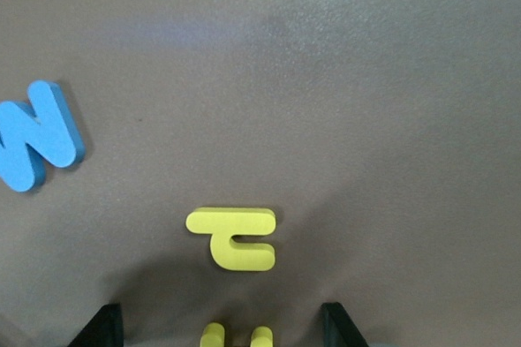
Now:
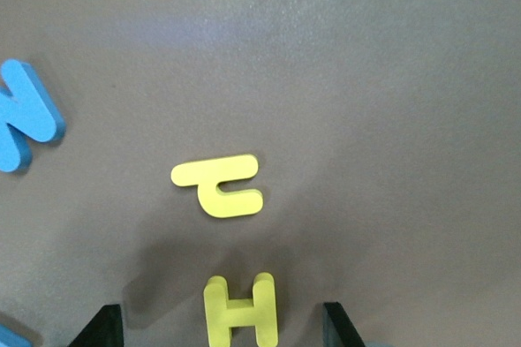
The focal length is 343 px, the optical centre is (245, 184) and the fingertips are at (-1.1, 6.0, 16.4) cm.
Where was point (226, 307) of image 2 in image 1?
out of view
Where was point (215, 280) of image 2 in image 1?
[214, 329]
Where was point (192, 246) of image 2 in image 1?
[196, 290]
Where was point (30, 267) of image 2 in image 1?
[27, 284]
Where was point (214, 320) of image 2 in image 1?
out of view
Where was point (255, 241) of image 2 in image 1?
[260, 294]
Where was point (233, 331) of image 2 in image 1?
out of view
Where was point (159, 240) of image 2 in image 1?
[163, 280]
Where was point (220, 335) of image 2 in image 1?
out of view
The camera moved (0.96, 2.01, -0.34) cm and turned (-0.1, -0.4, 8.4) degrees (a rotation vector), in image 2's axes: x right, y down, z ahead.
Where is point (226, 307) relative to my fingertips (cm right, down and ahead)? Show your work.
In image 1: out of view, so can't triangulate
Depth by eye ≈ 14.3 cm
Right of the camera = (x − centre x) × depth ÷ focal length = (226 − 245) × 14.3 ÷ 343 = -0.8 cm
Down from the camera = (y − centre y) × depth ÷ focal length = (307 − 184) × 14.3 ÷ 343 = 5.1 cm
From the fingertips = (right, down, depth) − fingertips = (-0.8, 5.1, 14.3) − (-1.1, 6.0, 16.4) = (0.3, -0.9, -2.1) cm
Between the fingers? maybe
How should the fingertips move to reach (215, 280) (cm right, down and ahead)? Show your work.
In image 1: (214, 329)
Lens distortion: small
With the camera's turn undone = (214, 329) rotated by (0.1, 0.4, -8.4) degrees = (238, 331)
Disparity in y = 331 − 280 = 51 px
Pixels from centre = 331 − 184 = 147 px
Depth = (focal length × move down − pixels from centre × move ahead) ÷ disparity = (343 × 2.01 − 147 × (-0.34)) ÷ 51 = (689.43 − (-49.98)) ÷ 51 = 739.41 ÷ 51 = 14.5 cm
Right of the camera = (x − centre x) × depth ÷ focal length = (215 − 245) × 14.5 ÷ 343 = -1.3 cm
Down from the camera = (y − centre y) × depth ÷ focal length = (280 − 184) × 14.5 ÷ 343 = 4.1 cm
From the fingertips = (right, down, depth) − fingertips = (-1.3, 4.1, 14.5) − (-1.1, 6.0, 16.4) = (-0.2, -1.9, -1.9) cm
Between the fingers? no
